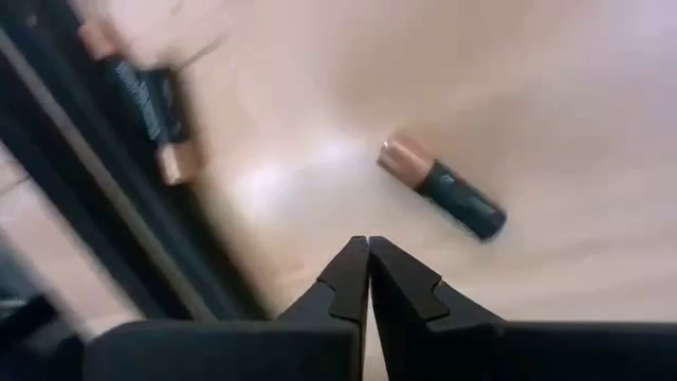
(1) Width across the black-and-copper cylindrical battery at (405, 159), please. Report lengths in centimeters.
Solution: 1.2 cm
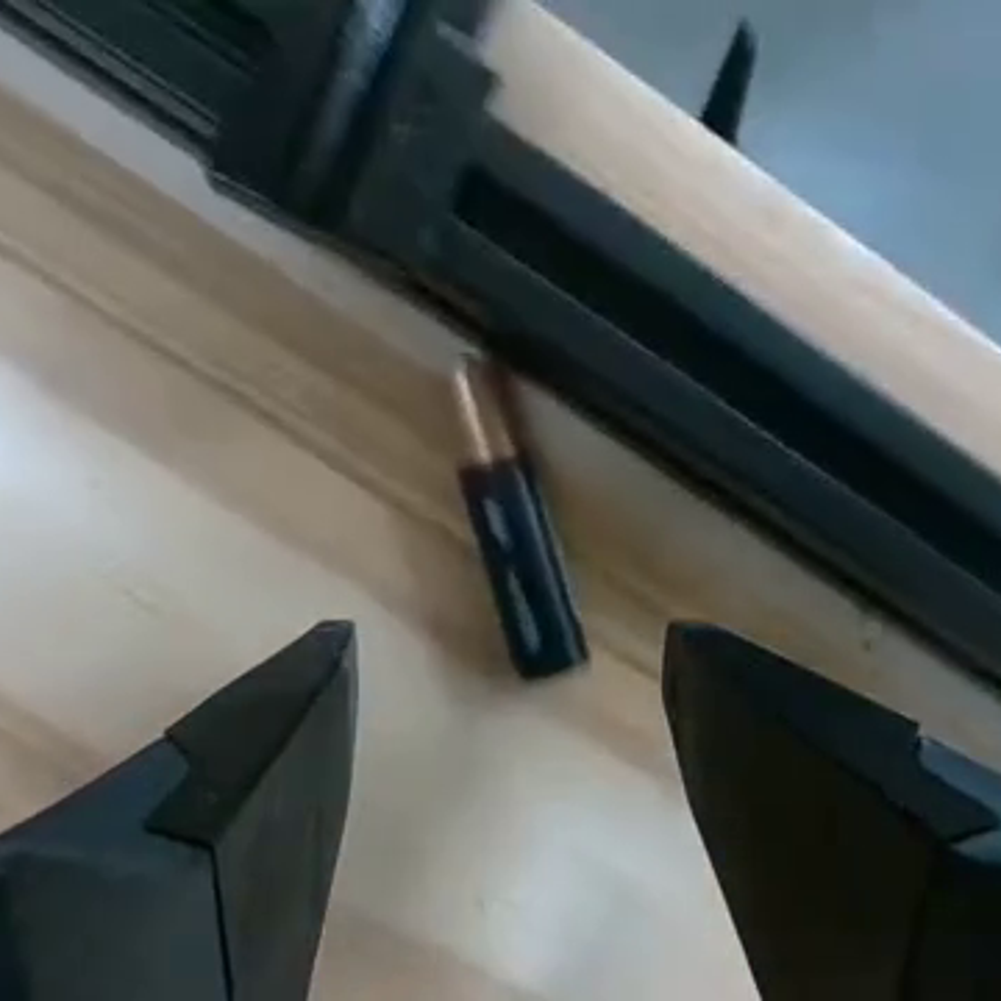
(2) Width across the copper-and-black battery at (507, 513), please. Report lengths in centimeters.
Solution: 1.1 cm
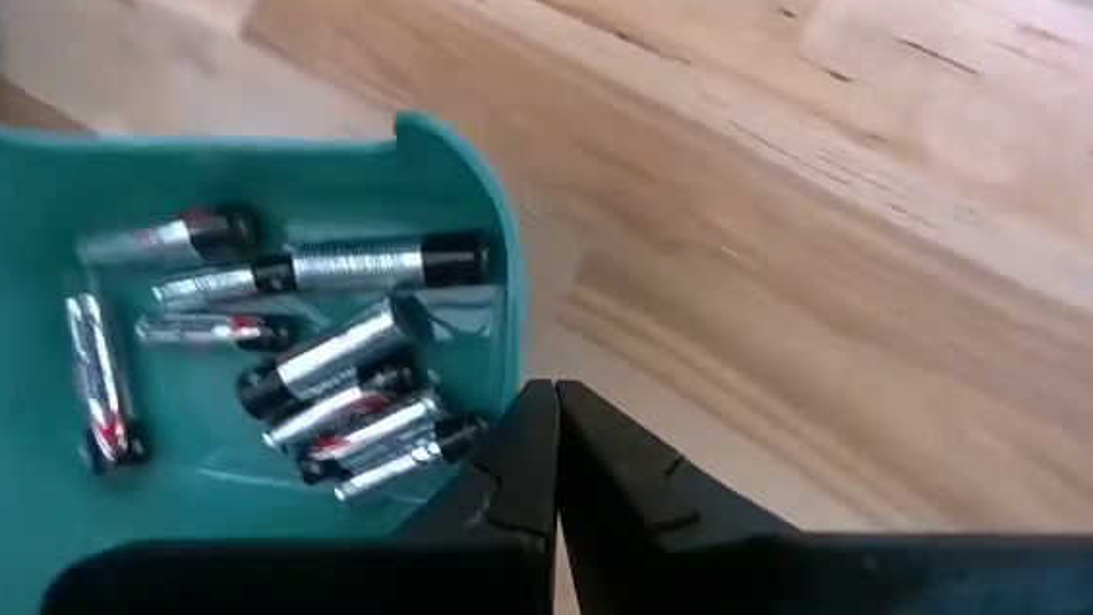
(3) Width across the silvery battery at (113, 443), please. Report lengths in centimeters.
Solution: 1.4 cm
